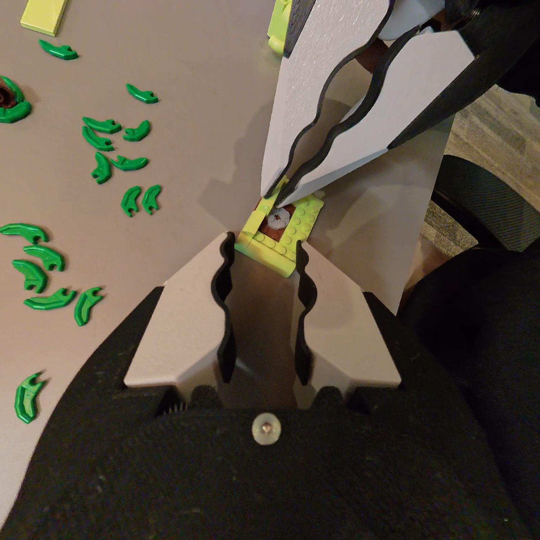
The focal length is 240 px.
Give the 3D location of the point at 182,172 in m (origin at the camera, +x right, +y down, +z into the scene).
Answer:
(-0.056, -0.062, 0.152)

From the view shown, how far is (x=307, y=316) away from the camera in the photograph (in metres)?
0.083

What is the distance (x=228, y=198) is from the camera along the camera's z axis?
6.24 inches

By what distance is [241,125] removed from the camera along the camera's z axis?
6.87 inches

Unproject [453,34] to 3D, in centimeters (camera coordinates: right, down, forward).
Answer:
(6.9, -8.9, 8.8)

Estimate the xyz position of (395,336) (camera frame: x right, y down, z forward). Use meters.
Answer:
(0.039, 0.020, 0.076)

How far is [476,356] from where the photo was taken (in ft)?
0.464

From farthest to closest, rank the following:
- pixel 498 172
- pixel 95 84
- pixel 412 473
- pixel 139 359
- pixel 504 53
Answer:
pixel 498 172 → pixel 95 84 → pixel 504 53 → pixel 139 359 → pixel 412 473

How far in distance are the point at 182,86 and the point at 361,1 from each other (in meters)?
0.129

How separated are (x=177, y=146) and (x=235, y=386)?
0.151m

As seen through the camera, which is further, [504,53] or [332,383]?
[504,53]

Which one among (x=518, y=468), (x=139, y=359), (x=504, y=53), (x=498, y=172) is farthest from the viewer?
(x=498, y=172)

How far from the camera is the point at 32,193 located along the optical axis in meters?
0.125

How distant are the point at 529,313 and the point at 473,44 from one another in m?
0.127

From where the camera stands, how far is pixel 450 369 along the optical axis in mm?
153

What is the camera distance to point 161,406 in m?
0.058

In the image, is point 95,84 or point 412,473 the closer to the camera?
point 412,473

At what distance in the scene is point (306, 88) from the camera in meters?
0.102

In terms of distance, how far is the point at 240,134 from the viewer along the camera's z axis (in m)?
0.172

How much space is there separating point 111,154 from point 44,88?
0.052 metres

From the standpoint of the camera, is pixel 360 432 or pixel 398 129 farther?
pixel 398 129

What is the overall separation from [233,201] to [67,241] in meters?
0.092

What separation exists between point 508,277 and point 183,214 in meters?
0.202
